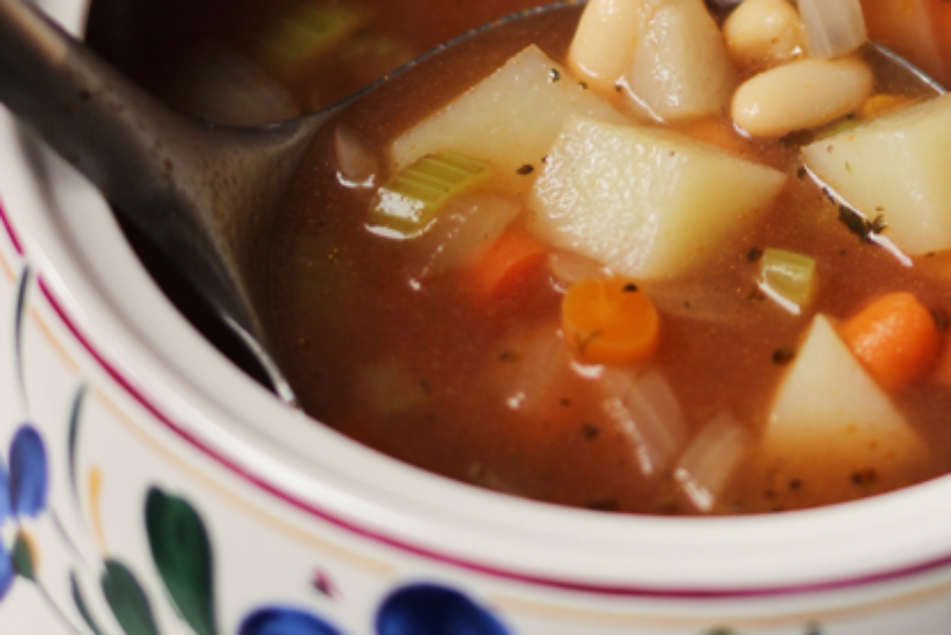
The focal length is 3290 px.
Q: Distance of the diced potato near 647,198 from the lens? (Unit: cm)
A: 38.5
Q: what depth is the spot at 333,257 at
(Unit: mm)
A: 382
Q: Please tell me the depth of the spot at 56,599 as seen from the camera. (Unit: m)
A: 0.352
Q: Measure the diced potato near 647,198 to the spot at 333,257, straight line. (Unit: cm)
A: 3.7
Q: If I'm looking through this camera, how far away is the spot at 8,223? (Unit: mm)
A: 349
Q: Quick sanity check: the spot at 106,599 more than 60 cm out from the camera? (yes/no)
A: No
